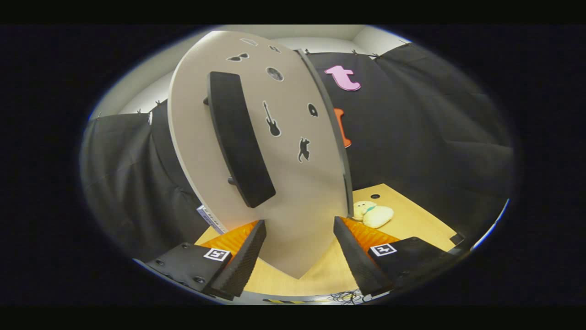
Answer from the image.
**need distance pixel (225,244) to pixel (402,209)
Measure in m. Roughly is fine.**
About 0.79 meters, straight-line.

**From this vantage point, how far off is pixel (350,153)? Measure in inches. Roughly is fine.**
That's 36 inches.

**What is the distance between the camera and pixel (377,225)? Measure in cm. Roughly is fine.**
Around 52 centimeters.

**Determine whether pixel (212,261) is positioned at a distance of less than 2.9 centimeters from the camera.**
No.

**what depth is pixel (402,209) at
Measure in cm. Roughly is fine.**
Approximately 60 centimeters.

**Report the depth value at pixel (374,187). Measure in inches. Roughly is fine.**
Looks like 36 inches.

